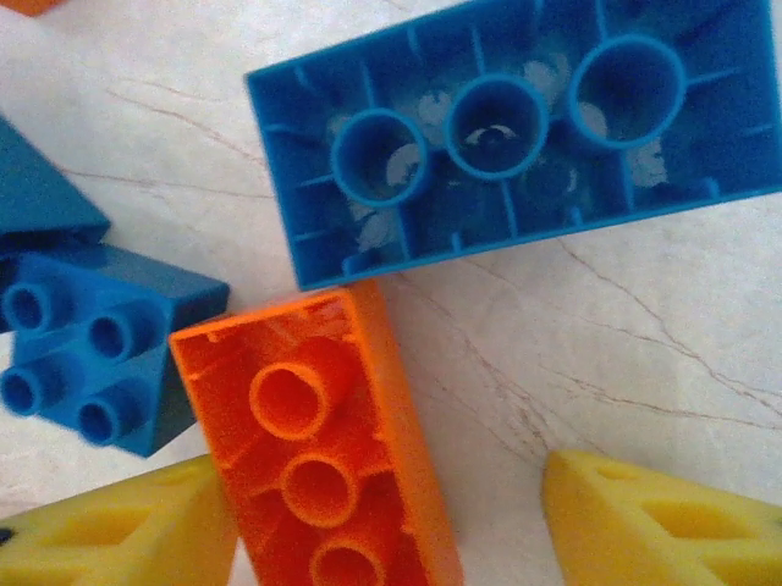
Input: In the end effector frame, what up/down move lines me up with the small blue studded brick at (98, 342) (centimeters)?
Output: 3.0 cm up
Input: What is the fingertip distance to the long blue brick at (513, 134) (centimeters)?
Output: roughly 6.6 cm
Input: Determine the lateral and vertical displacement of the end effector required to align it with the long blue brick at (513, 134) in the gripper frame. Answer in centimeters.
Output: 2.0 cm right, 6.1 cm up
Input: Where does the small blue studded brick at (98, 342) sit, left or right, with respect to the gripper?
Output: left
